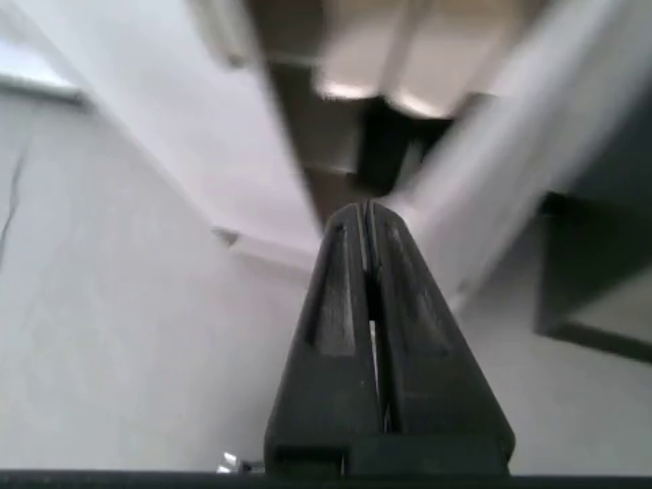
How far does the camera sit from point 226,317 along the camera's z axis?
1.084 meters

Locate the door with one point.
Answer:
(539, 177)

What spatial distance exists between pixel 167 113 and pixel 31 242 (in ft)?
2.952

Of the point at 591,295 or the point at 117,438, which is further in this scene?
the point at 117,438

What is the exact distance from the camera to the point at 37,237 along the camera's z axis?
4.014 ft

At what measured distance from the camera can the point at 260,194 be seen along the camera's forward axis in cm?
73.0

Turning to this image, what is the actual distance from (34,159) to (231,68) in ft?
3.739

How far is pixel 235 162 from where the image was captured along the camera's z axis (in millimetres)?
644

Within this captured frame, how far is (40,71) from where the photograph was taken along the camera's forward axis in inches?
47.81

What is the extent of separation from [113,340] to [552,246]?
1049 millimetres

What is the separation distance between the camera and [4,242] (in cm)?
123.4

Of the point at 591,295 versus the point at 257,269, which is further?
the point at 257,269

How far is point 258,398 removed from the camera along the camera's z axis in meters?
1.023

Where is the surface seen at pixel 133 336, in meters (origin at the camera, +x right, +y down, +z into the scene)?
(-0.473, 0.225, 1.105)

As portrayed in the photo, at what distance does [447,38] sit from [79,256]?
1.088 meters

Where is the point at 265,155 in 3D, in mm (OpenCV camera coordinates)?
(-81, -119, 598)

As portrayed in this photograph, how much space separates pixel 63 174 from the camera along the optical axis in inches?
50.13

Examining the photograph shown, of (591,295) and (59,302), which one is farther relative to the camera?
(59,302)
